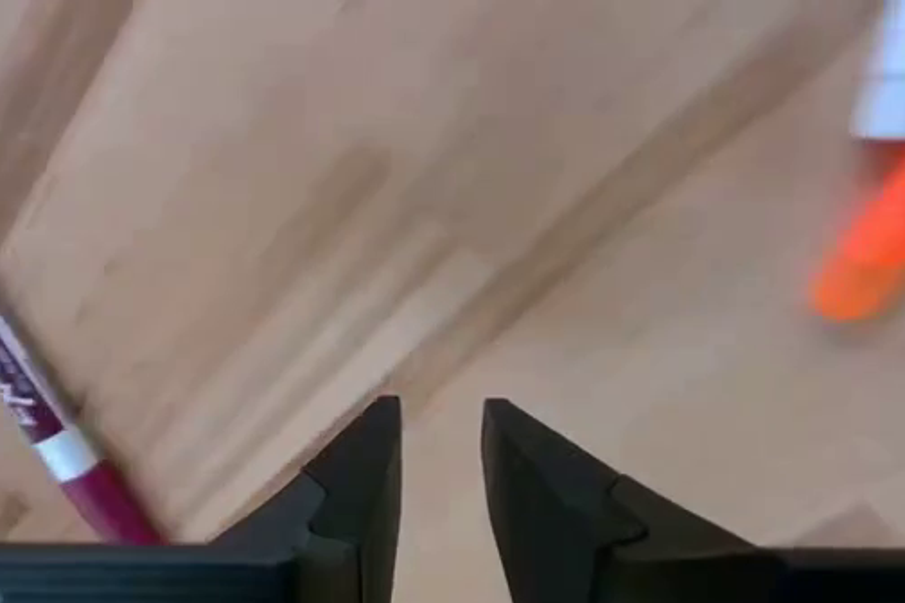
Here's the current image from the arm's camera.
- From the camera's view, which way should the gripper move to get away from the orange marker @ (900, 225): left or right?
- Left
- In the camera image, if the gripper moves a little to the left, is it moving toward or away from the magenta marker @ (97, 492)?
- Toward
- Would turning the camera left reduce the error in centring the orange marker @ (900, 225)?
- No
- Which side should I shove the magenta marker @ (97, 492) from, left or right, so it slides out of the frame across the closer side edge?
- Right
